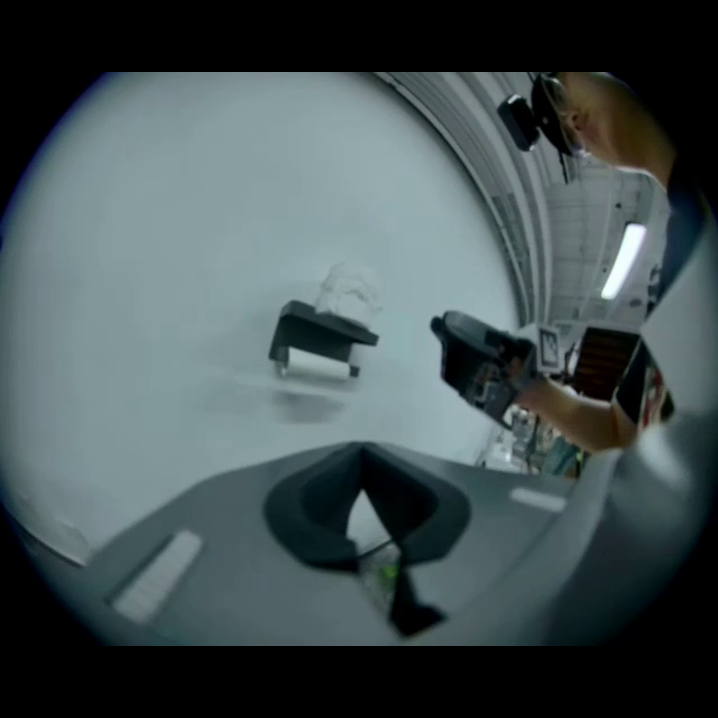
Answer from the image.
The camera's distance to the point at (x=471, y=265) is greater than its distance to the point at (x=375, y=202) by 40 centimetres.
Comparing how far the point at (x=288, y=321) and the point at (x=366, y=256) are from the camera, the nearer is the point at (x=288, y=321).
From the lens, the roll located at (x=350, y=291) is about 26 centimetres away.
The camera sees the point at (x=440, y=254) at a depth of 58 centimetres.
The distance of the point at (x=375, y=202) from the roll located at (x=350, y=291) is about 36 centimetres.
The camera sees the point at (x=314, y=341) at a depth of 33 centimetres.
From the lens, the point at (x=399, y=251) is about 45 centimetres away.
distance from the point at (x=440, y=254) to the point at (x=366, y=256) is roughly 40 centimetres
